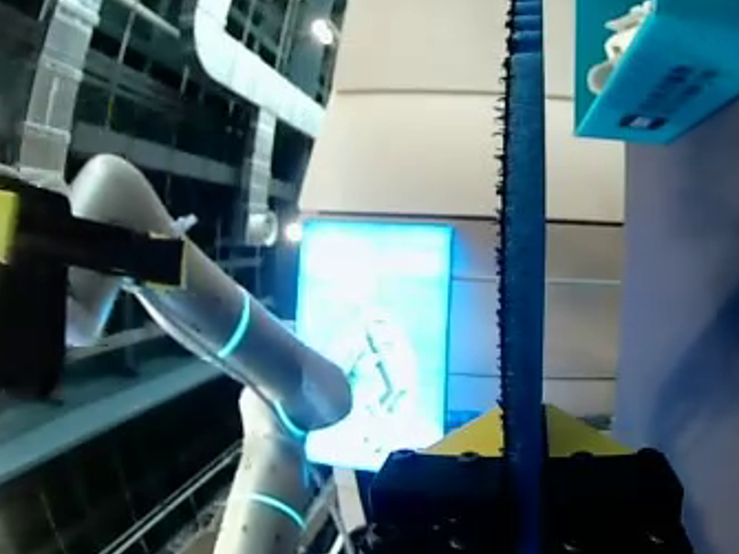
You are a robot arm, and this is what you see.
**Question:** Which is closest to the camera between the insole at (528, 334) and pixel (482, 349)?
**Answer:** insole at (528, 334)

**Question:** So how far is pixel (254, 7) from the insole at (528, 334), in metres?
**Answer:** 6.51

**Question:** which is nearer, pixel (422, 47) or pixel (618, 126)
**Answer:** pixel (618, 126)

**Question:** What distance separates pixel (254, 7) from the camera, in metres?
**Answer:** 5.33

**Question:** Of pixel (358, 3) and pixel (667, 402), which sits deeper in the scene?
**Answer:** pixel (358, 3)

